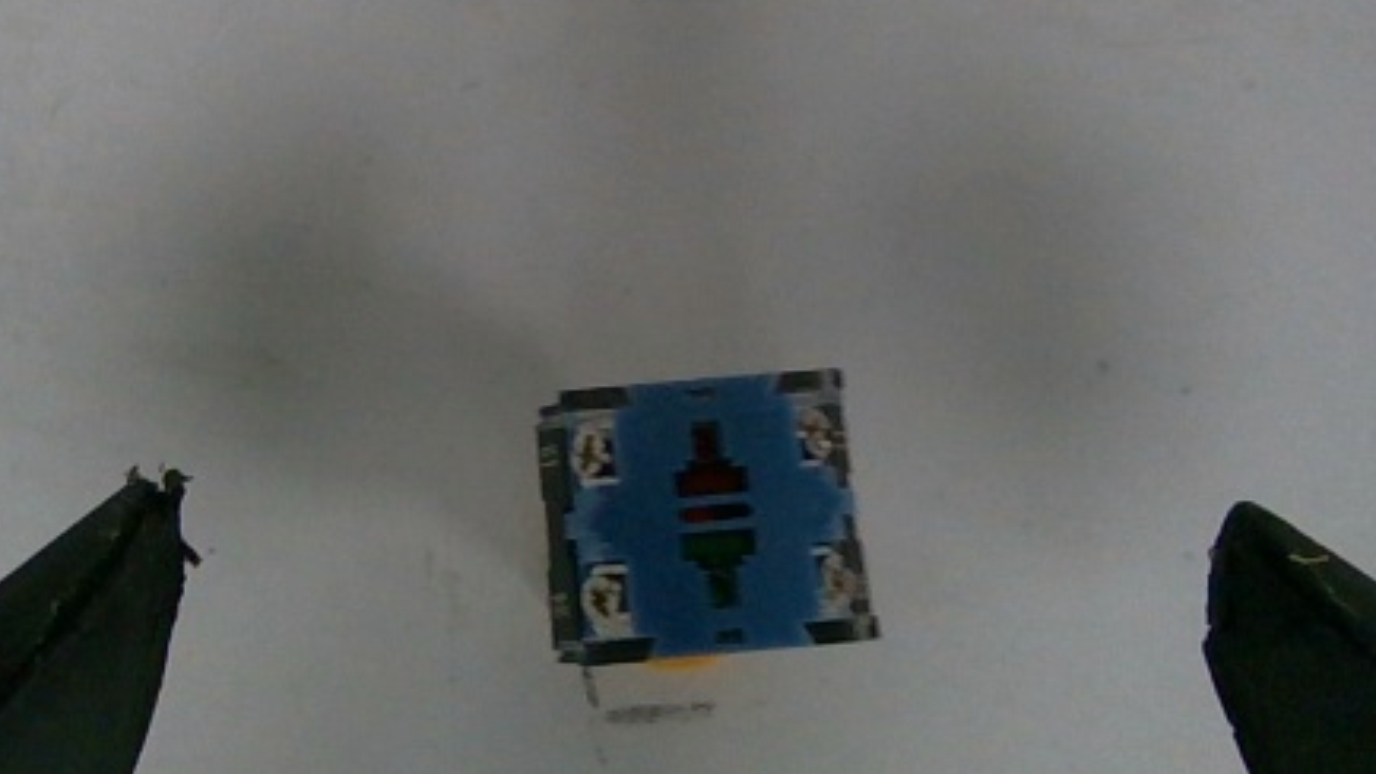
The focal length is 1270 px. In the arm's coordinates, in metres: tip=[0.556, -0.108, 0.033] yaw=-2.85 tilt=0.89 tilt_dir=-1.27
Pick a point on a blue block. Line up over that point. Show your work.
Blue block: pixel (708, 515)
Where the gripper would land: (644, 543)
Error right in the image ≈ 0.006 m
Error up in the image ≈ 0.003 m
Image right, in the arm's axes = (cos(yaw), sin(yaw)) = (cos(-2.85), sin(-2.85)) = (-0.958, -0.287)
Image up, in the arm's axes = (-sin(yaw), cos(yaw)) = (0.287, -0.958)
Move = error right · image right + error up · image up = 0.006 · (-0.958, -0.287) + 0.003 · (0.287, -0.958) = (-0.005, -0.005) m
Target = tip + move = (0.556, -0.108) + (-0.005, -0.005) = (0.551, -0.113) m
Length of the move = √((-0.005)² + (-0.005)²) = 0.007 m
Already lined up (within 0.02 m)? 0.007 < 0.02, so yes
